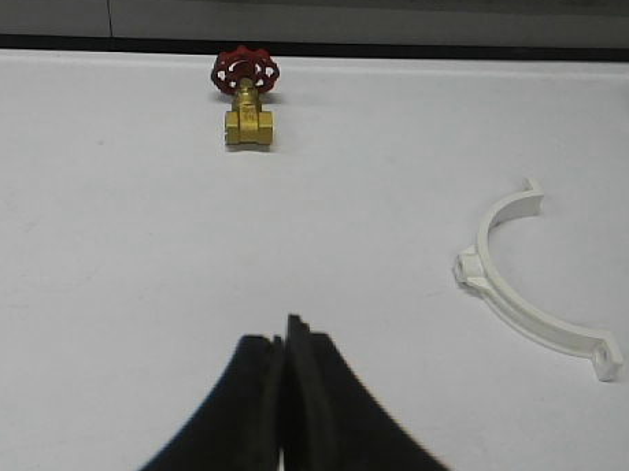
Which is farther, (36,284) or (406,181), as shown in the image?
(406,181)

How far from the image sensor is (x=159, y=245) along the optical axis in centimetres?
42.1

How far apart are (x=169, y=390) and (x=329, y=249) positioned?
0.14m

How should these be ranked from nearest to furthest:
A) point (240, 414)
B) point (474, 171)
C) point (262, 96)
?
point (240, 414) → point (474, 171) → point (262, 96)

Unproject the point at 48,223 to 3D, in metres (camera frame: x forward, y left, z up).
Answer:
(0.421, 0.169, 0.007)

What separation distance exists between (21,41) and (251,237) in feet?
0.92

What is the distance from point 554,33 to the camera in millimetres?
606

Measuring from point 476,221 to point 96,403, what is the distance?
27.4cm

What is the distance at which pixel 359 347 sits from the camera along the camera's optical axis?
0.39 m

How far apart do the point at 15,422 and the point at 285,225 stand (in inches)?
7.85

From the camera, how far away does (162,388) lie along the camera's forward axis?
0.35 m

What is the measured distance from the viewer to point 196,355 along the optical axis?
0.37 meters

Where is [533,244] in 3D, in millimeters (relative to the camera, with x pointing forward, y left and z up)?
(460, -146, -6)

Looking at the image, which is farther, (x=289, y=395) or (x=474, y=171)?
(x=474, y=171)

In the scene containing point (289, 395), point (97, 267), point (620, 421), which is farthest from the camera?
point (97, 267)

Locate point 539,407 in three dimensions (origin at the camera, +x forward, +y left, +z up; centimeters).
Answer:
(37.4, -12.1, -9.3)

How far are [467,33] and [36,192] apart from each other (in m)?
0.38

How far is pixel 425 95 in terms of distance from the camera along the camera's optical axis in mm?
560

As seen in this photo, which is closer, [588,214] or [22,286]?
[22,286]

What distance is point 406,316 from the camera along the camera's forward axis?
0.41 m

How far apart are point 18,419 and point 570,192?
391 millimetres

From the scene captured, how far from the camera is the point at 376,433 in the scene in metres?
0.09

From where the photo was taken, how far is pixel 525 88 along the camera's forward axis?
582mm
